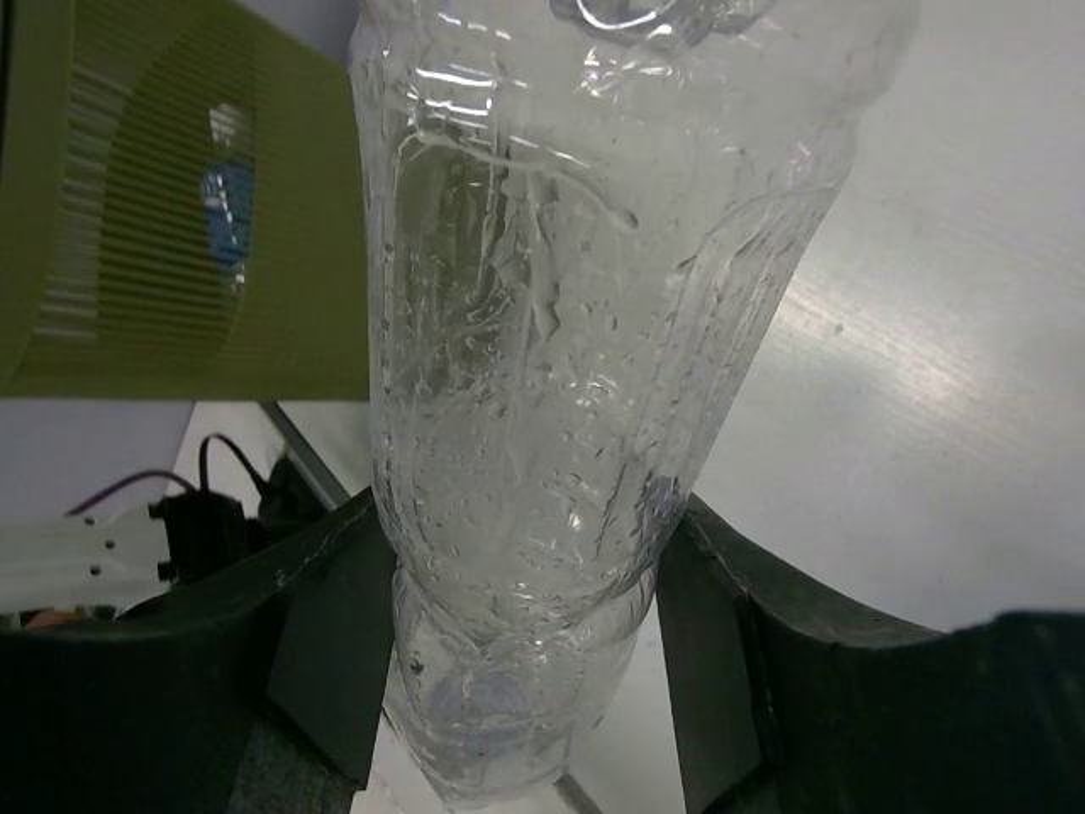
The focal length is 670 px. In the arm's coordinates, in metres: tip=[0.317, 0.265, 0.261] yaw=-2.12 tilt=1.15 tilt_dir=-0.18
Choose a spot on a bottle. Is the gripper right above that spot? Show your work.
Bottle: pixel (604, 178)
Spot straight below the gripper: (842, 497)
Gap right in the picture ~ 0.053 m (measured parallel to the ground, though from here the point appears left of the landing spot)
Gap up in the picture ~ 0.037 m
Picture right, in the arm's axes = (cos(yaw), sin(yaw)) = (cos(-2.12), sin(-2.12)) = (-0.522, -0.853)
Picture up, in the arm's axes = (-sin(yaw), cos(yaw)) = (0.853, -0.522)
Move = gap right * picture right + gap up * picture up = 0.053 * (-0.522, -0.853) + 0.037 * (0.853, -0.522) = (0.004, -0.065) m
Target = tip + move = (0.317, 0.265) + (0.004, -0.065) = (0.321, 0.200) m
Length of the move = sqrt(0.004**2 + (-0.065)**2) = 0.065 m
Lined up (within 0.02 m)? 0.065 >= 0.02, so no
